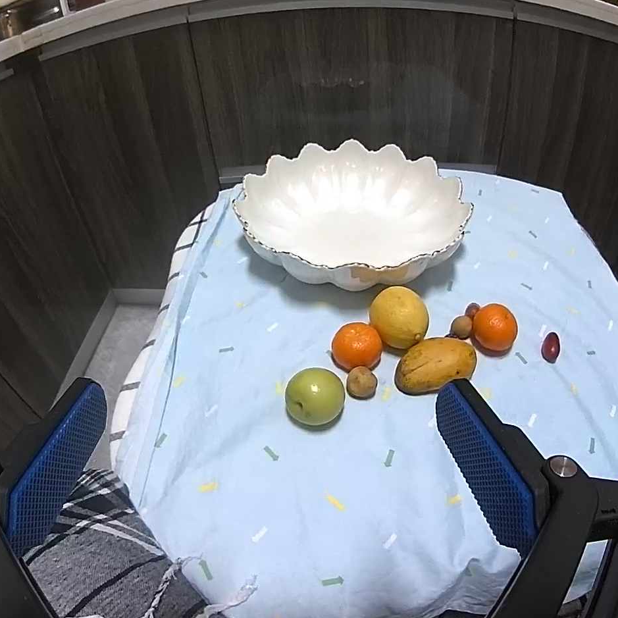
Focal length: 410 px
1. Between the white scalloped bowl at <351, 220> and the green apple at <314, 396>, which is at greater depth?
The white scalloped bowl.
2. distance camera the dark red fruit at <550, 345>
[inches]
12.8 inches.
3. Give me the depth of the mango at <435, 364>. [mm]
319 millimeters.
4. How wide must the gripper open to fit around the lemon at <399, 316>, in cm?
5.0 centimeters.
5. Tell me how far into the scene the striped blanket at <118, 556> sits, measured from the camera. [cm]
20.1 centimeters.
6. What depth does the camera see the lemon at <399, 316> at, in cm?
34.7 centimeters.
